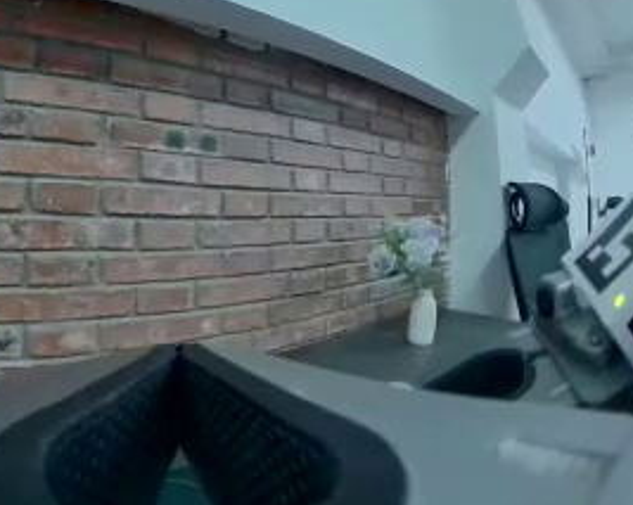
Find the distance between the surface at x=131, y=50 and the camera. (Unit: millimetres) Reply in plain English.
The distance from the camera to the surface at x=131, y=50 is 477 millimetres.

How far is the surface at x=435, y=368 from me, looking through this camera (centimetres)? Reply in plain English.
The surface at x=435, y=368 is at a depth of 76.9 centimetres.

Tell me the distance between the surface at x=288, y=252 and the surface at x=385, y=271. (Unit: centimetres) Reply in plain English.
Measured in 3D, the distance from the surface at x=288, y=252 to the surface at x=385, y=271 is 20.9 centimetres.

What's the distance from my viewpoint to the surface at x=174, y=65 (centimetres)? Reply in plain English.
From the viewpoint of this photo, the surface at x=174, y=65 is 54.2 centimetres away.

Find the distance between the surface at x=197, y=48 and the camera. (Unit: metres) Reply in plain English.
The camera is separated from the surface at x=197, y=48 by 0.573 metres.

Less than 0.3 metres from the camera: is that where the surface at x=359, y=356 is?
No

